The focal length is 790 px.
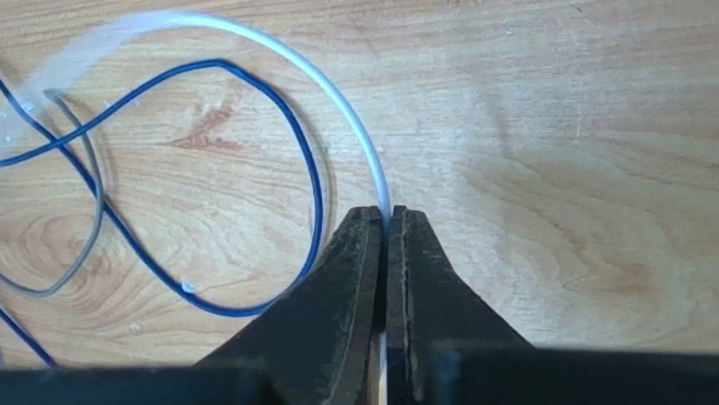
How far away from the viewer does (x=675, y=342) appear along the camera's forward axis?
0.501ft

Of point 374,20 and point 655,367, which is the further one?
point 374,20

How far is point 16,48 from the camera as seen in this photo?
237 millimetres

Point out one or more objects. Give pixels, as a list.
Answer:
- blue cable [315,174]
- white cable [307,67]

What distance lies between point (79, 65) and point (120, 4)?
25 mm

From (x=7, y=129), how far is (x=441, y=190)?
0.491 feet

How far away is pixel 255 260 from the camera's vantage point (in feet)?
0.670

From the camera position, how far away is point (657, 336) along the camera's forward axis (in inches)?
6.07

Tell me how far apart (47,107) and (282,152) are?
0.087 metres

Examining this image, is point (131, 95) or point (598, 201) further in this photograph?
point (131, 95)

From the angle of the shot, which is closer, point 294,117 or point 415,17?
point 415,17

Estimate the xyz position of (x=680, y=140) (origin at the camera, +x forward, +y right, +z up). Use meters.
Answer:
(0.144, 0.060, 0.012)

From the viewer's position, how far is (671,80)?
14.3cm

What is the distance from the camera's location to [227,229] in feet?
0.680

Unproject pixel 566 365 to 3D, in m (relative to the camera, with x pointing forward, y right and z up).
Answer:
(0.035, 0.009, -0.007)

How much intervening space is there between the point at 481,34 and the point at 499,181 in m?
0.031

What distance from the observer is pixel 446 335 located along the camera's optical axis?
8.8 centimetres

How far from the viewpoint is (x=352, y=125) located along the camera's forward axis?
181 mm
